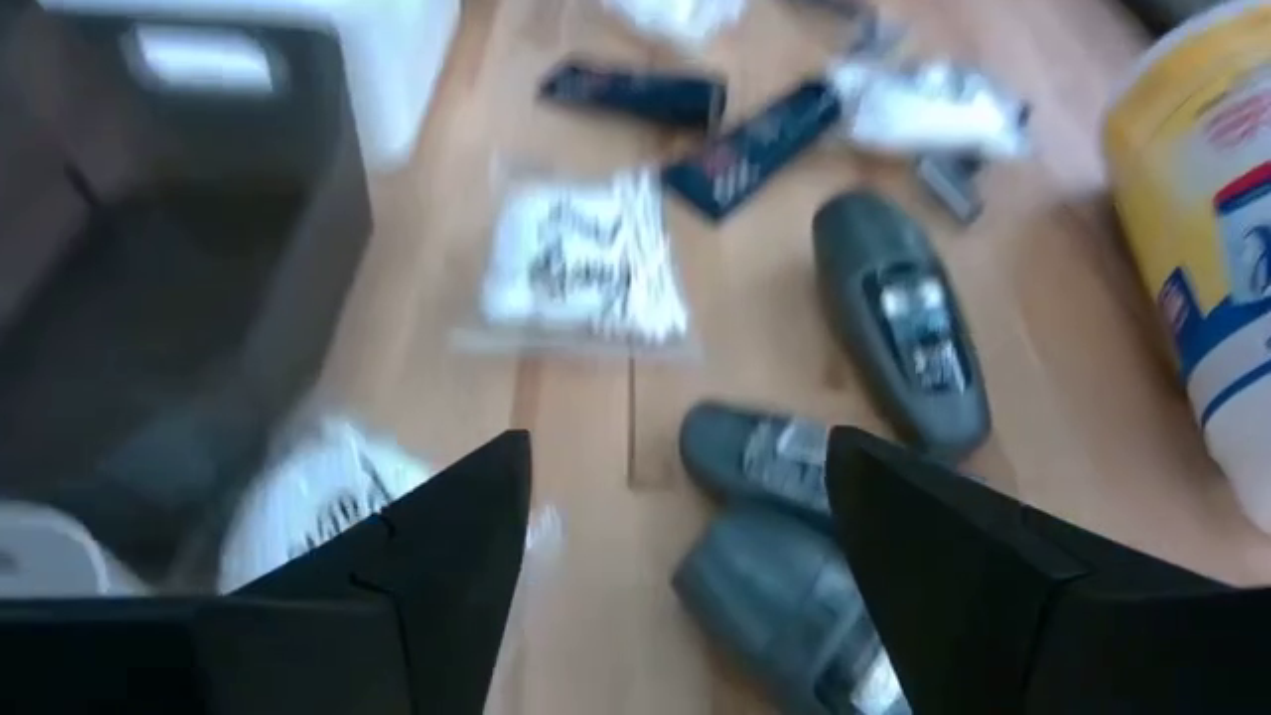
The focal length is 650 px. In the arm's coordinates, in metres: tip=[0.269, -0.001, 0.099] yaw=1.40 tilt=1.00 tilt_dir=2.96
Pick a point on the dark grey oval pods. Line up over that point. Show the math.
Dark grey oval pods: pixel (765, 461)
Spot straight below the gripper: (658, 639)
Offset right in the image ≈ 0.034 m
Offset up in the image ≈ 0.049 m
Image right, in the arm's axes = (cos(yaw), sin(yaw)) = (cos(1.40), sin(1.40)) = (0.170, 0.985)
Image up, in the arm's axes = (-sin(yaw), cos(yaw)) = (-0.985, 0.170)
Move = offset right × image right + offset up × image up = 0.034 × (0.170, 0.985) + 0.049 × (-0.985, 0.170) = (-0.042, 0.042) m
Target = tip + move = (0.269, -0.001) + (-0.042, 0.042) = (0.227, 0.041) m
Distance to move = √((-0.042)² + 0.042²) = 0.059 m
Lined up already (within 0.02 m)? 0.059 ≥ 0.02, so no
